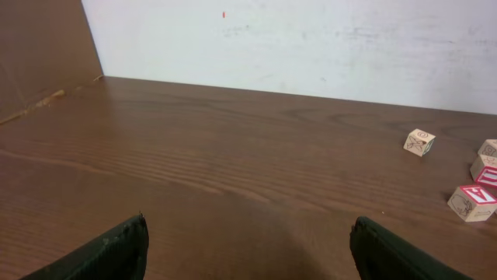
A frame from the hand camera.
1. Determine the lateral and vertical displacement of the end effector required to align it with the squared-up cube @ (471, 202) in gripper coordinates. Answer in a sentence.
It's 25.3 centimeters to the right and 11.6 centimeters down in the gripper's frame.
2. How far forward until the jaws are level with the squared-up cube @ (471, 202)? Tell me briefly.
Around 15.4 centimeters forward.
